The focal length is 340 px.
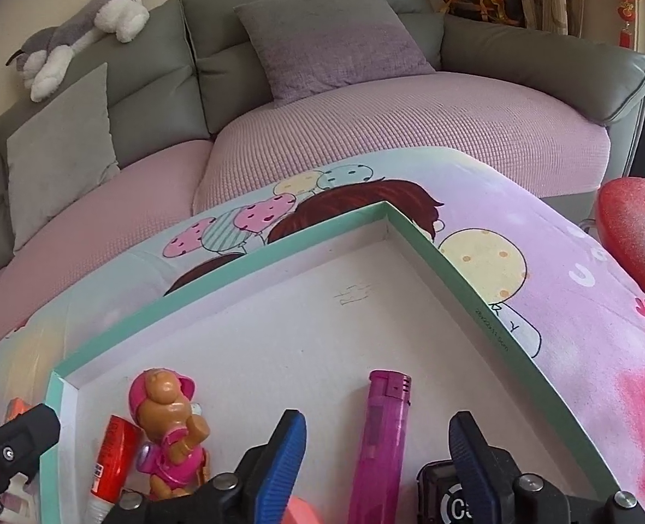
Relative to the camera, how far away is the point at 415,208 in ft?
0.845

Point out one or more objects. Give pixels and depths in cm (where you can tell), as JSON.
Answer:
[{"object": "red stool", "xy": [631, 217], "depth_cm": 21.9}, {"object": "pink lighter", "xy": [377, 463], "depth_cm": 12.1}, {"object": "plush husky", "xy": [78, 37]}]

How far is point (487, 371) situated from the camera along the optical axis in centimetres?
14.6

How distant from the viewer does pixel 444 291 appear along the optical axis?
17.8 cm

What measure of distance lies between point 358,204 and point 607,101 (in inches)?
25.25

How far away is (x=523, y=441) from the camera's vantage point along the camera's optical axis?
0.376ft

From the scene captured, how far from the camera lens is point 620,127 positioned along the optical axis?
0.491 m

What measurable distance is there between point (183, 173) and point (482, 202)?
0.550 m

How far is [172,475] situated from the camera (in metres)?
0.121

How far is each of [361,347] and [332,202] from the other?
0.158 metres

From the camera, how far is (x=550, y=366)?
13.3 cm

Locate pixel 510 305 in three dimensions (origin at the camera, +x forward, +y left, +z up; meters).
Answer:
(0.167, -0.106, -0.021)

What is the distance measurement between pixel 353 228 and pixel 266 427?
0.447ft

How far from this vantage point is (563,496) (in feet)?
0.159

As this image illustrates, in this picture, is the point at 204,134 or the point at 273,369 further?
the point at 204,134

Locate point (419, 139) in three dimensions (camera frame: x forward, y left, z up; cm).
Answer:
(45.0, -13.2, 18.3)

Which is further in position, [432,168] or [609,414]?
[432,168]

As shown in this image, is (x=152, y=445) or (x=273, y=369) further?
(x=273, y=369)
